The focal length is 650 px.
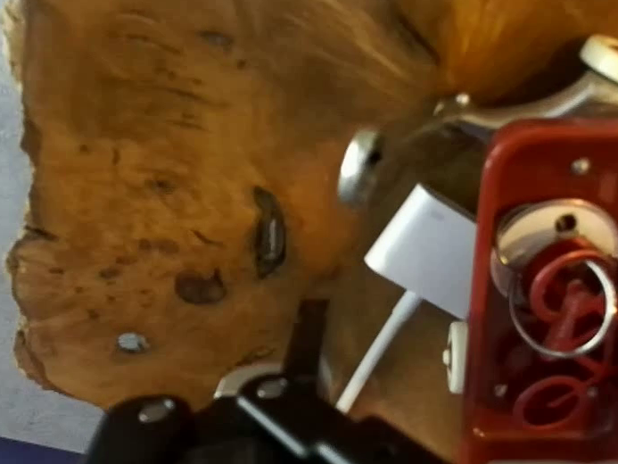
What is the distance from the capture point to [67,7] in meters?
0.139

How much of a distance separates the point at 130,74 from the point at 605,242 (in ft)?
0.370

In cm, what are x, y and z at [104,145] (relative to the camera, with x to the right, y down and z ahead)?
(-4.6, -2.0, 15.7)

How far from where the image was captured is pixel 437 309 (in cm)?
19.3

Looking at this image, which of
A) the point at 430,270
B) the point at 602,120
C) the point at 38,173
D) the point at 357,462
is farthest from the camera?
the point at 430,270

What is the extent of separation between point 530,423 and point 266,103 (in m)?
0.106

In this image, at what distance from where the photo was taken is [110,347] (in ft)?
0.588

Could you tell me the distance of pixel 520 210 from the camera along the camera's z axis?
142 mm

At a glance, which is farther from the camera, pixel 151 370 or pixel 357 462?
pixel 151 370

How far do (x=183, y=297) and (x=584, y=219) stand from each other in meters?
0.104

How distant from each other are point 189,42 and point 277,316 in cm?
8.1

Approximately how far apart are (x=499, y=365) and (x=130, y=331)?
0.097 m

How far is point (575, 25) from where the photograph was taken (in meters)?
0.147

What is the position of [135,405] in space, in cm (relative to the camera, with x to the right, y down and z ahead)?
(-2.8, 2.8, 11.0)

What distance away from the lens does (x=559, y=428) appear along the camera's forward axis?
16.7 cm

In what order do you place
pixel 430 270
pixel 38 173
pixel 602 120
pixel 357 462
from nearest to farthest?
1. pixel 357 462
2. pixel 602 120
3. pixel 38 173
4. pixel 430 270

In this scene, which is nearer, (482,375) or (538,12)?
(538,12)

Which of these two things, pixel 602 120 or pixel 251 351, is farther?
pixel 251 351

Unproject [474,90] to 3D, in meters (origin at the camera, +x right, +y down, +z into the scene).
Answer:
(0.038, -0.033, 0.149)

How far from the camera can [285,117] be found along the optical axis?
0.165 metres

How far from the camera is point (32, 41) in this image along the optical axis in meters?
0.142

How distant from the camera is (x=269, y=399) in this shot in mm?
112

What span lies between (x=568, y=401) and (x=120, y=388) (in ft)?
0.391
